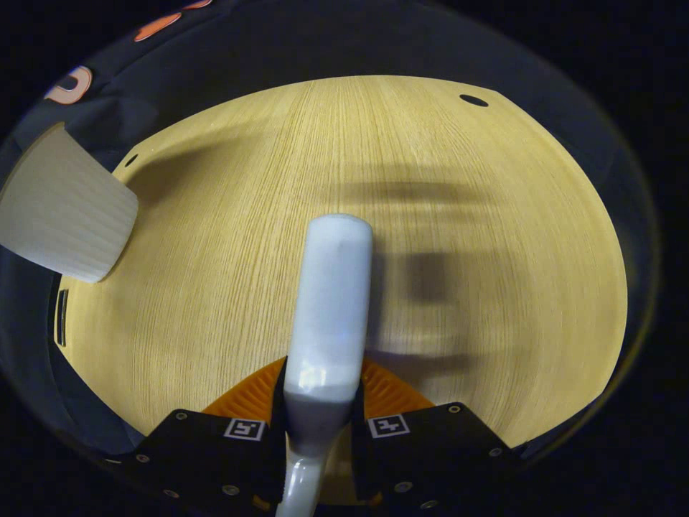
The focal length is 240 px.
<question>Between the broom at pixel (327,309) and pixel (413,361), which is at greater depth?</question>
<answer>pixel (413,361)</answer>
<question>Does pixel (339,164) appear closer to the camera than pixel (496,329) in this picture? Write 1 for yes and 0 for no.</question>
<answer>0</answer>
<question>Depth ordering question: pixel (225,356) in front of pixel (364,134) relative to the camera? Write 1 for yes and 0 for no.</question>
<answer>1</answer>
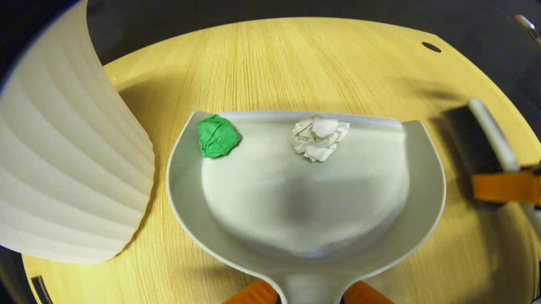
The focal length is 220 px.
<question>Does the green paper ball at pixel (217,136) appear closer to the camera than pixel (308,239) in this picture? Write 1 for yes and 0 for no.</question>
<answer>0</answer>
<question>Depth ordering question: pixel (354,133) in front of pixel (375,236) relative to the camera? Write 1 for yes and 0 for no.</question>
<answer>0</answer>
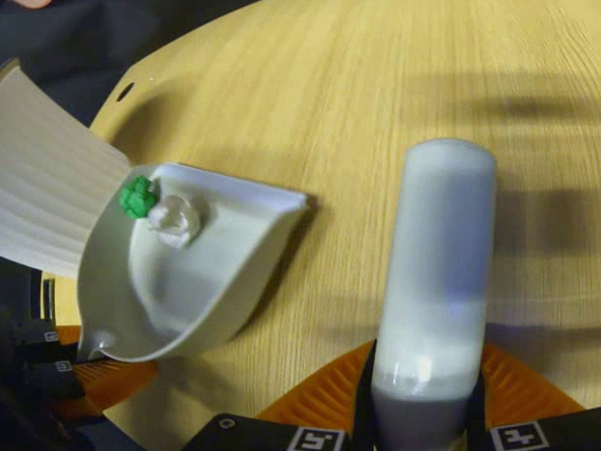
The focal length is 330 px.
<question>Does the dustpan at pixel (183,272) appear closer to the camera than pixel (460,326) in this picture? Write 1 for yes and 0 for no.</question>
<answer>0</answer>
<question>Depth ordering question: pixel (216,180) in front of the small broom at pixel (435,261) relative to the camera? Write 1 for yes and 0 for no.</question>
<answer>0</answer>
